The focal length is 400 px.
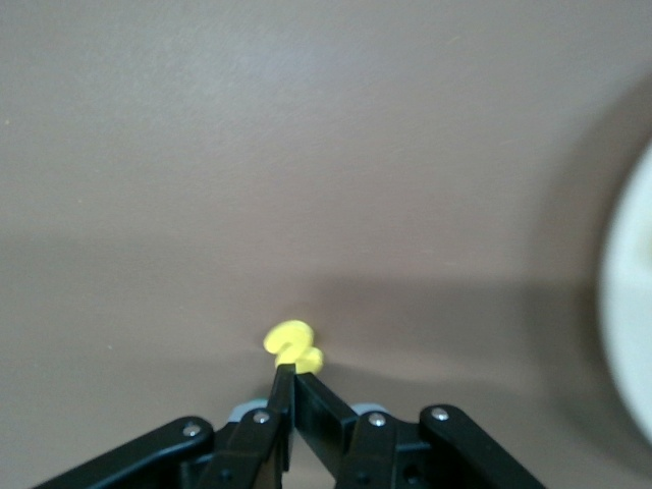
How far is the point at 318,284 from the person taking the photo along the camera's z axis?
174 millimetres

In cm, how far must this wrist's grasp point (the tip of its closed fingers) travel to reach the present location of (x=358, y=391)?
3.0

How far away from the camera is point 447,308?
17.2cm

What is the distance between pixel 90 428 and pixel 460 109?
22.7cm

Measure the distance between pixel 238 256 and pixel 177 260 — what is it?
1.12 inches

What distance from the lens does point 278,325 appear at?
17.8 cm

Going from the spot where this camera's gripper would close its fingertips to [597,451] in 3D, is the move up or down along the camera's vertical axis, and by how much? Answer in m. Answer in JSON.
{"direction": "down", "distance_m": 0.032}

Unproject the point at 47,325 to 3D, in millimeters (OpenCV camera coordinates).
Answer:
(-134, 38, 186)

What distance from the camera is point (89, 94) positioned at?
0.17 m

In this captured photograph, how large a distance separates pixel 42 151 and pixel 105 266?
0.190 feet

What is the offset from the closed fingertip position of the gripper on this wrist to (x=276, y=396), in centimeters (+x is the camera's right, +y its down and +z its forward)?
(-0.7, -0.9, -3.1)

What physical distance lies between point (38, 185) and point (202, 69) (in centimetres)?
9.2

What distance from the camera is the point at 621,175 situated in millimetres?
158

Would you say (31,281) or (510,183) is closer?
(510,183)

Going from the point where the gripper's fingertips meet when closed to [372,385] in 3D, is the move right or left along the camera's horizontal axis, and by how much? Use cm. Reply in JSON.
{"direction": "right", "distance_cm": 3.1}

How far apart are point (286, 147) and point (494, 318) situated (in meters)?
0.12

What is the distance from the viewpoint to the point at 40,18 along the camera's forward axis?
0.17m

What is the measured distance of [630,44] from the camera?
0.497ft

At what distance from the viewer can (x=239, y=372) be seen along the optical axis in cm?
18.3

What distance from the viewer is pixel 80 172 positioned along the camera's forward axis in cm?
17.5

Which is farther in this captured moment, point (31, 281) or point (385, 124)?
point (31, 281)

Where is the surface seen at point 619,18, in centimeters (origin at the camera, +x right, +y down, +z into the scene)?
(11.2, -8.7, 15.1)

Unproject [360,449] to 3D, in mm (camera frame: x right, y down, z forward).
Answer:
(8, 53, 103)

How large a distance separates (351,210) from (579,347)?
4.51 inches
